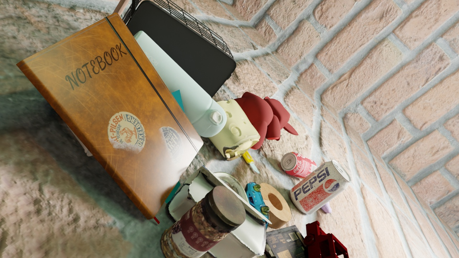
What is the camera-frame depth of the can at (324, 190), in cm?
80.2
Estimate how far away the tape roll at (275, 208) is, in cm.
68.1
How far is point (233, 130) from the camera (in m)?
0.68
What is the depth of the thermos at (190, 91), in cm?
55.1
